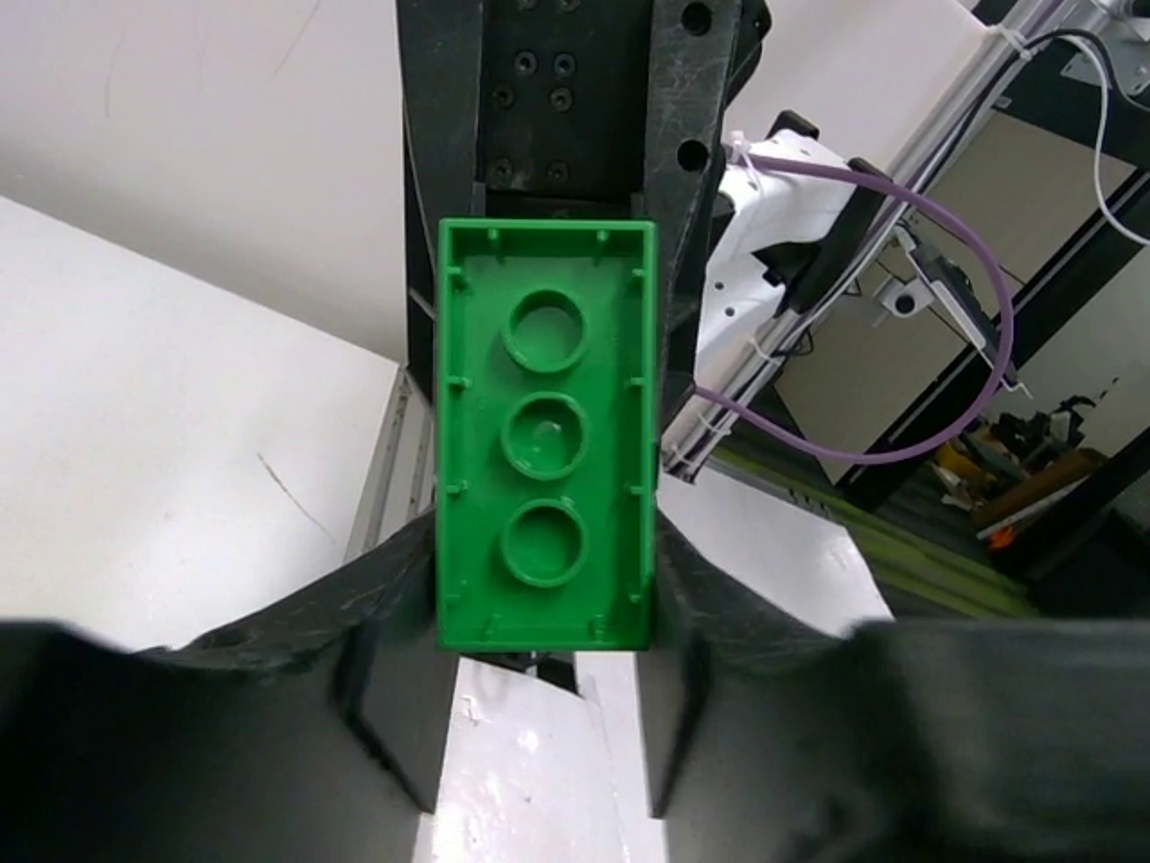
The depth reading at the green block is 107 millimetres.
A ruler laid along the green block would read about 64 millimetres.
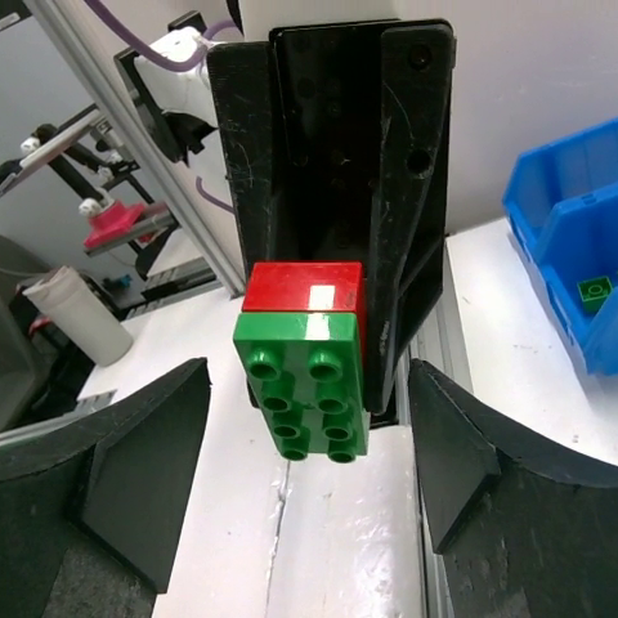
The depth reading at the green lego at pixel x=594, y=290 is 552 millimetres.
